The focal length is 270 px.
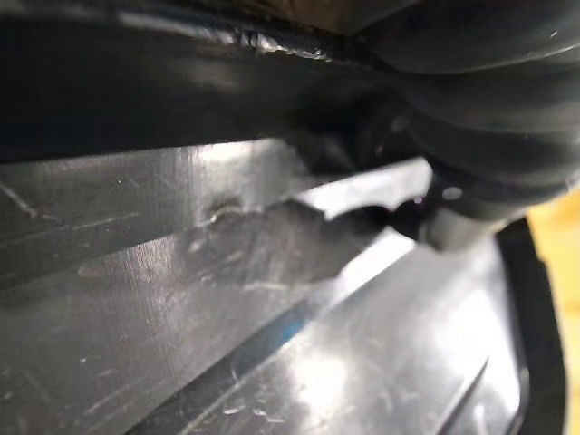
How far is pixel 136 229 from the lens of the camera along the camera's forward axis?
6.4cm

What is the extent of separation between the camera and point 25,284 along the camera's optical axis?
2.08 inches

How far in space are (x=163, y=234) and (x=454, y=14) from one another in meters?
0.076

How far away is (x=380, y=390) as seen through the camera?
11.6cm

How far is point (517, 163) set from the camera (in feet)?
0.206

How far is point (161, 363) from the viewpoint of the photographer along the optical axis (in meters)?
0.069

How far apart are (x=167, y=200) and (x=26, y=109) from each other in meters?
0.030

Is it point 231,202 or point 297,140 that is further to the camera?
point 297,140

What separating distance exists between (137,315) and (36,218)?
0.029 metres

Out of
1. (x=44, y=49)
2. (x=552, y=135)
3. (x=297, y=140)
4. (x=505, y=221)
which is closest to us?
(x=44, y=49)

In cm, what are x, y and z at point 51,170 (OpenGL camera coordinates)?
(-4.8, 1.1, -5.2)

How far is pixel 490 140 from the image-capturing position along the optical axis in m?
0.067

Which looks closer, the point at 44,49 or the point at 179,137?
the point at 44,49

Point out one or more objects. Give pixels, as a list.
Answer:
- housing (273, 344)

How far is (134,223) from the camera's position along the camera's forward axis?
0.064 m

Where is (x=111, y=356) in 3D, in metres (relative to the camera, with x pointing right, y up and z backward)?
(-0.041, -0.029, -0.060)

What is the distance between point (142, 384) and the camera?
64 millimetres

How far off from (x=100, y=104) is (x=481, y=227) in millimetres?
106
